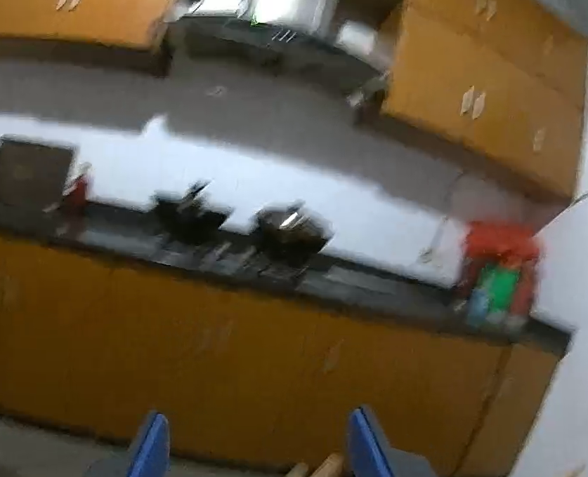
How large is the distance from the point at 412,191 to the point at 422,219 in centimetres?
15.0

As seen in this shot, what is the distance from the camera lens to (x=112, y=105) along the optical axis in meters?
1.794

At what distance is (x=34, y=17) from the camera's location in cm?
134.6

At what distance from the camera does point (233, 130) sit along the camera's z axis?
75.19 inches

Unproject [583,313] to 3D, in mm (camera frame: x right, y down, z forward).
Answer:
(1347, 283, 1662)

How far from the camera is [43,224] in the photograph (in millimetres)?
1379

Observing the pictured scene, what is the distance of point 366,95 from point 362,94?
0.024m

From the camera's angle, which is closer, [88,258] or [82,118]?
[88,258]

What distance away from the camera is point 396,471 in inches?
3.59

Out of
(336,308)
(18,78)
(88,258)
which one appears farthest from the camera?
(18,78)

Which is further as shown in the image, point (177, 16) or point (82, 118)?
point (82, 118)

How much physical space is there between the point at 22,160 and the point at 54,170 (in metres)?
0.176

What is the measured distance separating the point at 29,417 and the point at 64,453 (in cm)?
20.6

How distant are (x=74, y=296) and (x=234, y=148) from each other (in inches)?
38.34

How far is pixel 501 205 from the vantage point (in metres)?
2.205

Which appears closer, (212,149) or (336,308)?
(336,308)

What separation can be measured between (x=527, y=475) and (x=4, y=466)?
86.99 inches

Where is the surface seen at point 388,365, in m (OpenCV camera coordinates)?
(0.351, 0.455, 1.519)

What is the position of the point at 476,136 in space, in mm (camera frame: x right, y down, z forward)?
(791, -464, 1740)

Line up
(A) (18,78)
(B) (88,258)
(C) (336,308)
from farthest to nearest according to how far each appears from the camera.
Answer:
(A) (18,78) > (C) (336,308) > (B) (88,258)

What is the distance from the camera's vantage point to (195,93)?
1.864 meters

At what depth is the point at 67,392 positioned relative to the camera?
4.283ft

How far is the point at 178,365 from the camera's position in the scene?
54.01 inches
